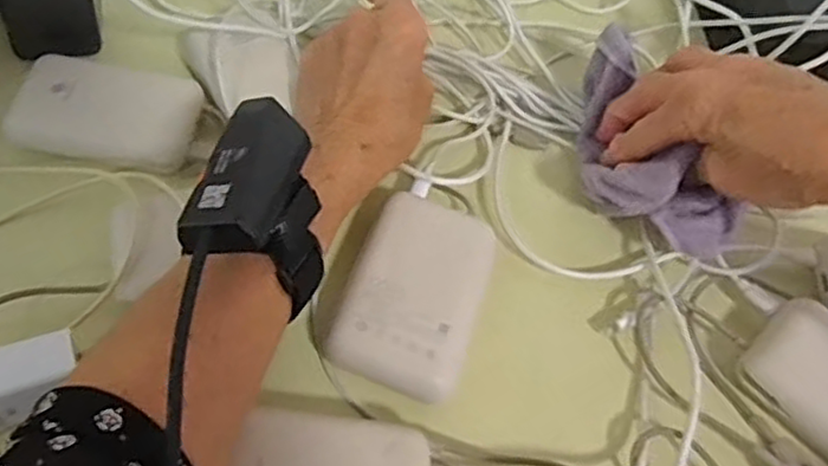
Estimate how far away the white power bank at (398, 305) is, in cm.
36.9
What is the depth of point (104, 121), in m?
0.411
